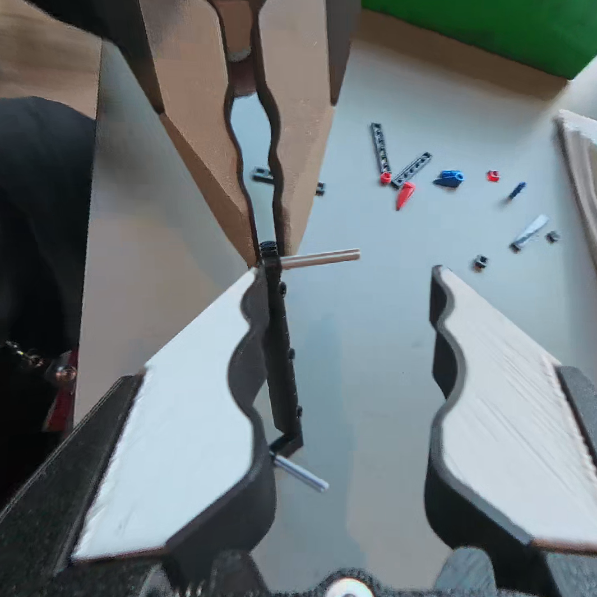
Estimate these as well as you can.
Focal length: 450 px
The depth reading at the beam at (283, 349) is 17.5cm.
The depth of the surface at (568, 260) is 32.9cm.
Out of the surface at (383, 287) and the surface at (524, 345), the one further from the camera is the surface at (383, 287).
